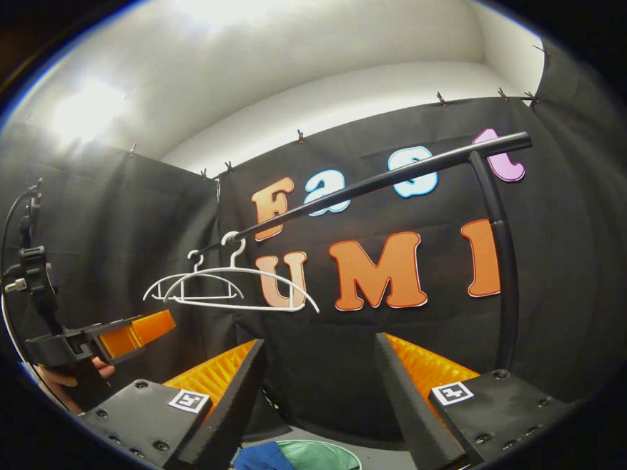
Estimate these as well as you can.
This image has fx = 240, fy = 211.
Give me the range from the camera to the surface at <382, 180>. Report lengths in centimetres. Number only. 29.4
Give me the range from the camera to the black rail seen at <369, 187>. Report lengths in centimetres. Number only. 30.8
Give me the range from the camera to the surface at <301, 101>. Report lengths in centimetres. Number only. 190.3
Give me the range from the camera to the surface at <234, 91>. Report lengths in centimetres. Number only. 183.5
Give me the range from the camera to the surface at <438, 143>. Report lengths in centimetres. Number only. 81.8
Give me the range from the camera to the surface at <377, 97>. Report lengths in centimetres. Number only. 154.6
